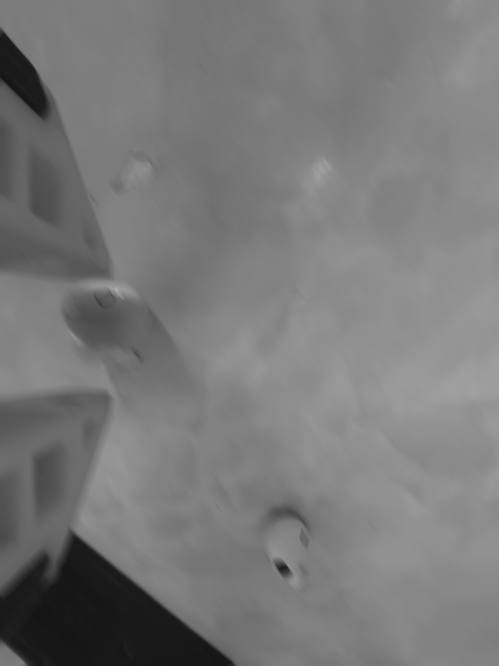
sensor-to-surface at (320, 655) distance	15.9 cm
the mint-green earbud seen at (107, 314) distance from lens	9.4 cm
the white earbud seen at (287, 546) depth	11.7 cm
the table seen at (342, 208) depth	8.2 cm
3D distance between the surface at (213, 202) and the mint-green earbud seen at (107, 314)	3.5 cm
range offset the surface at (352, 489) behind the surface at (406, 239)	3.4 cm
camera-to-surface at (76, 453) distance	7.2 cm
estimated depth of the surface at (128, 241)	10.0 cm
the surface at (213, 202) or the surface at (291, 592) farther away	The surface at (291, 592)
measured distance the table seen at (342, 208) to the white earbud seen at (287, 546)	9.4 cm
